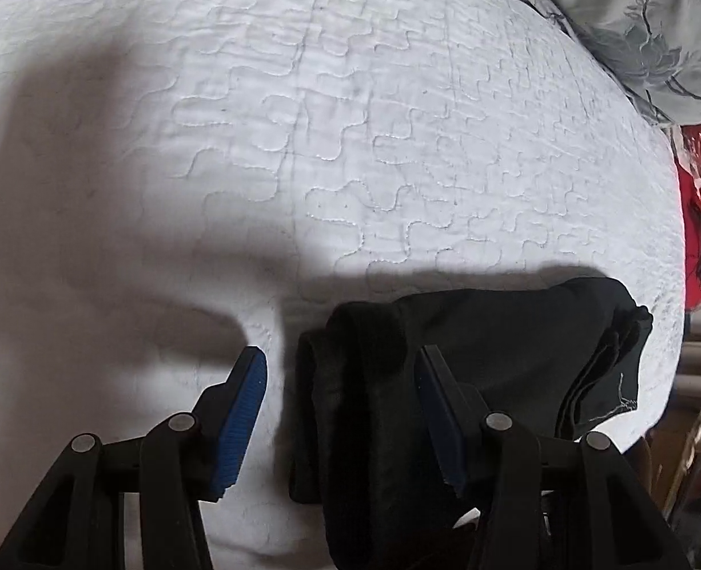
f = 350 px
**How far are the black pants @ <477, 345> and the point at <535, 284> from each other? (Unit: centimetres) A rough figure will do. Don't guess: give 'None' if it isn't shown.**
9 cm.

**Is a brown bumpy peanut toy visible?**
No.

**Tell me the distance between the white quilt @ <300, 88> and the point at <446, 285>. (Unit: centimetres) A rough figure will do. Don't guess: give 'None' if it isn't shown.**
12 cm.

